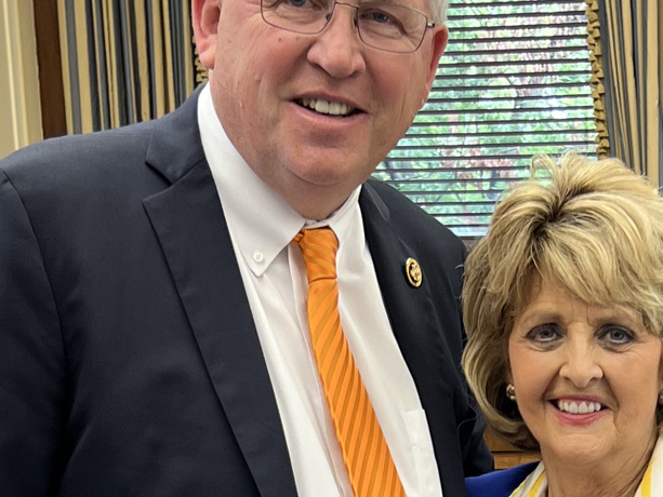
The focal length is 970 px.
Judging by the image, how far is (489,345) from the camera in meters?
1.40

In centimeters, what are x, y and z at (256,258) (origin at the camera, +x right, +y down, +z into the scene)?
(-9, 1, 117)

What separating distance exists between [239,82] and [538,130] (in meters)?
4.75

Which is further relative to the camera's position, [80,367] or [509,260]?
[509,260]

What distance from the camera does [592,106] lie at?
5.52 m

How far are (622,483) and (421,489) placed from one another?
31 centimetres

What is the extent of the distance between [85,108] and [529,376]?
4.89m

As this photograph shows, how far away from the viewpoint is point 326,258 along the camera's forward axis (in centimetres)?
121

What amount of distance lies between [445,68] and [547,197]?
14.6 feet

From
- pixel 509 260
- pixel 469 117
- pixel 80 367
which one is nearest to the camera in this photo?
pixel 80 367

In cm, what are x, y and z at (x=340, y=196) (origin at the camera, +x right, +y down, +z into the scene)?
(1, -6, 119)

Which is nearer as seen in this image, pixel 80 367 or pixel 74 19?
pixel 80 367

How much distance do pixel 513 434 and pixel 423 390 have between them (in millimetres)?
203

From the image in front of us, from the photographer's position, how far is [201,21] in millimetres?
1185

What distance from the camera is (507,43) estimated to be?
5.57m

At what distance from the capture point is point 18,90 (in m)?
5.64

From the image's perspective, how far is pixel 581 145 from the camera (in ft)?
18.5

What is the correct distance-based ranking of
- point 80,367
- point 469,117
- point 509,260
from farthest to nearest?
point 469,117 > point 509,260 > point 80,367

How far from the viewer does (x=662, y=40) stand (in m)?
5.26

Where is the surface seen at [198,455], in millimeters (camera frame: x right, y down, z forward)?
(-138, 220, 1061)

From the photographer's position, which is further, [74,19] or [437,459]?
[74,19]

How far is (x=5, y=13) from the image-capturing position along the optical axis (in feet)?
18.2

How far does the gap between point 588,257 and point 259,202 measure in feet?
1.43
